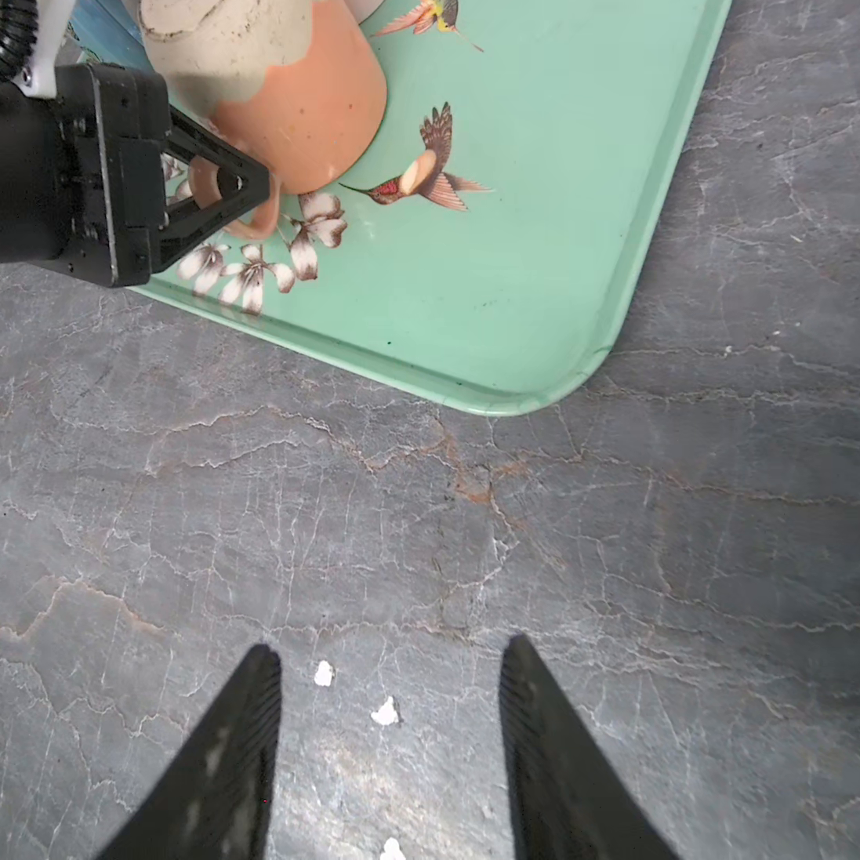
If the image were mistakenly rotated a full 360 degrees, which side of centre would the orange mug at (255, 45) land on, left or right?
Left.

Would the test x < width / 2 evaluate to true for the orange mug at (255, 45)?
Yes.

